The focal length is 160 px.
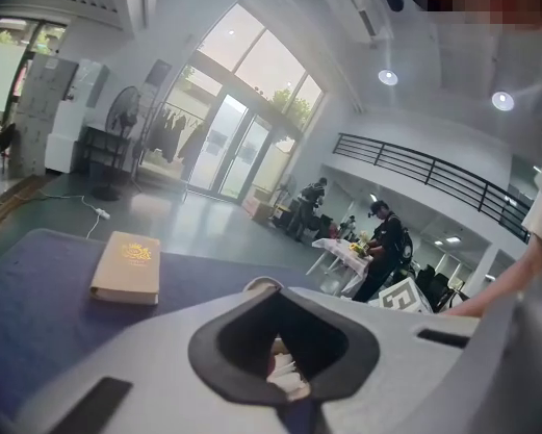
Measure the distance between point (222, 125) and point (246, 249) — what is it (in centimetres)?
273.2

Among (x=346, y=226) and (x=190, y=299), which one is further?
(x=346, y=226)

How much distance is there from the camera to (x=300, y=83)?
139.93 inches

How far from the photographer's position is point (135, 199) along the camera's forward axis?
197.0 cm

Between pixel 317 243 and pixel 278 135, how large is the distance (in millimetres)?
3362

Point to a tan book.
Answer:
(126, 269)

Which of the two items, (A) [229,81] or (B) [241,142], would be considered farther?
(B) [241,142]

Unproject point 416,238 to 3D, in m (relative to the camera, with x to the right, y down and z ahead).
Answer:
(6.268, 0.993, 5.248)

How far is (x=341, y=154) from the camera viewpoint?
4.765 meters

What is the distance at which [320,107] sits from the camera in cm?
408.9

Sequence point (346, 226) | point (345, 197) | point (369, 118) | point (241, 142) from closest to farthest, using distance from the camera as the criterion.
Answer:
1. point (241, 142)
2. point (369, 118)
3. point (346, 226)
4. point (345, 197)

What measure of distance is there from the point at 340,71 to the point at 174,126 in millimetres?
4462

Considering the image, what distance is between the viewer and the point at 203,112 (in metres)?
2.775

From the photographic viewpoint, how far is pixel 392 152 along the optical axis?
364.9cm

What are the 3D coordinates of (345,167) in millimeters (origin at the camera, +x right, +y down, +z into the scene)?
(2396, -1603, 4588)

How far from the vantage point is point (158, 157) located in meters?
2.638

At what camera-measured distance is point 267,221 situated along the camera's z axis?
416.3 cm

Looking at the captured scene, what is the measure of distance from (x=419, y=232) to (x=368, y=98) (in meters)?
5.779
